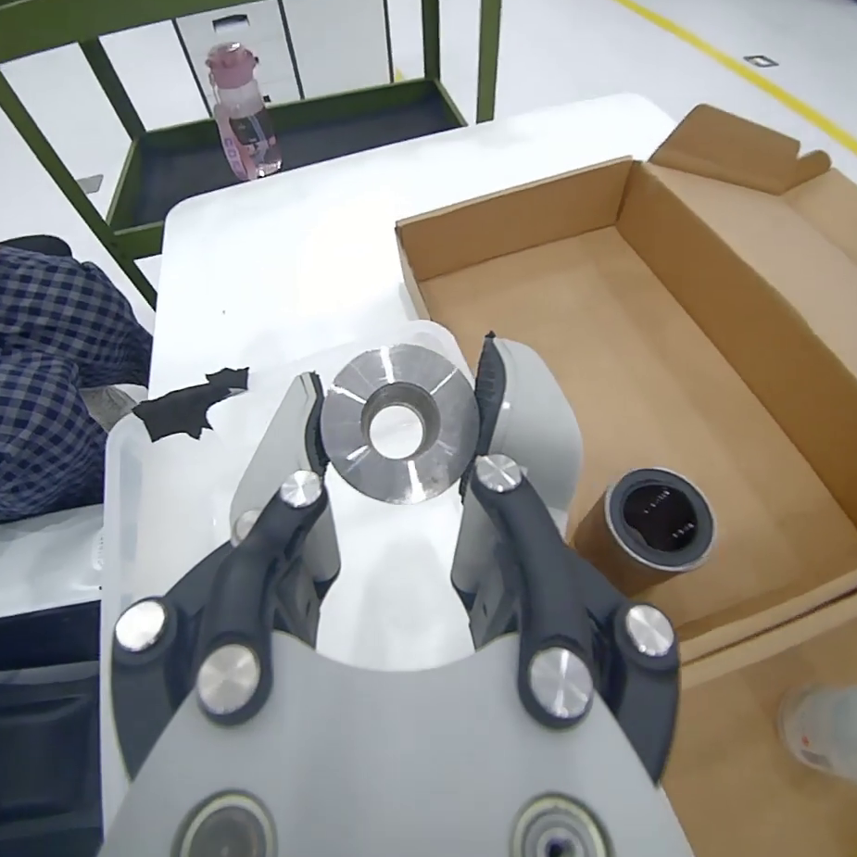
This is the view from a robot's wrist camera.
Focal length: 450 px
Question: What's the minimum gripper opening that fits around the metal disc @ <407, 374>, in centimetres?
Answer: 3.9cm

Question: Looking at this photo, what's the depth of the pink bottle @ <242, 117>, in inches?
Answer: 30.3in

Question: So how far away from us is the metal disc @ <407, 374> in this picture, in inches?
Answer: 4.5in

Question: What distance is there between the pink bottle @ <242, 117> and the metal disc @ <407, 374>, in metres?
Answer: 0.846m

